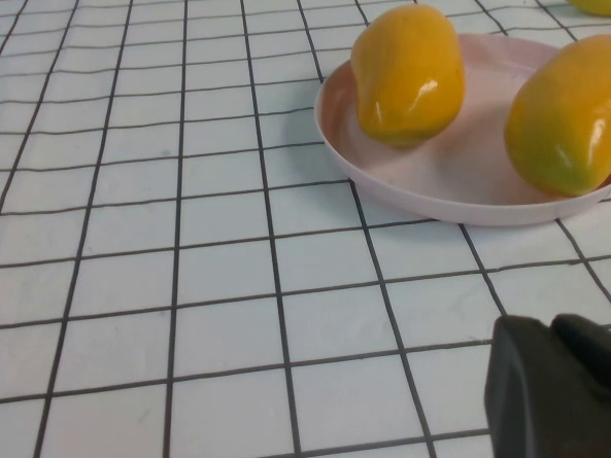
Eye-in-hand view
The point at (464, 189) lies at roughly 13.3 in from the camera.
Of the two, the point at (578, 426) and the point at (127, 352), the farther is the point at (127, 352).
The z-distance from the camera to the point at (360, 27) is 19.5 in.
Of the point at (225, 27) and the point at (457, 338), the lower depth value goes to the point at (457, 338).
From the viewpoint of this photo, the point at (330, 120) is 14.7 in away.
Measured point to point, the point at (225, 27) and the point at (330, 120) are 7.4 in apart.
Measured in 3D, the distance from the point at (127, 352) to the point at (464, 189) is 7.6 in.
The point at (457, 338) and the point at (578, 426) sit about 7.7 in from each other.
